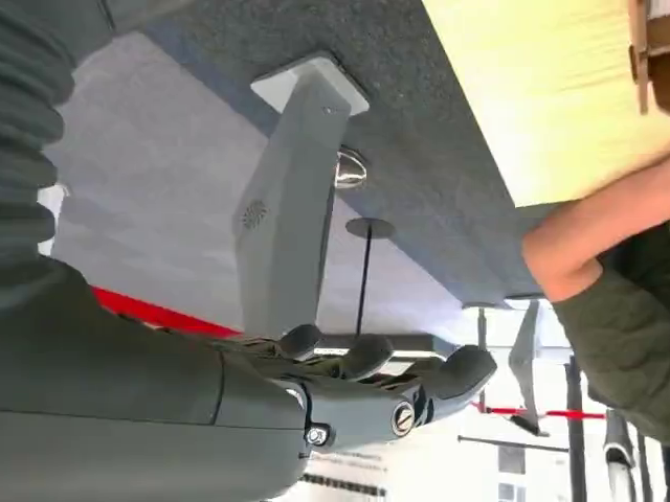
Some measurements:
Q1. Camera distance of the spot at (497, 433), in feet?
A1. 17.2 feet

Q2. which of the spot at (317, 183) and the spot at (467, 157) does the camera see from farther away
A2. the spot at (467, 157)

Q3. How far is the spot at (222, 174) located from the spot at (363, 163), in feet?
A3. 2.5 feet

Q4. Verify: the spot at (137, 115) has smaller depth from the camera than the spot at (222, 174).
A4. yes

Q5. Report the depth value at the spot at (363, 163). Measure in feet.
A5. 6.6 feet

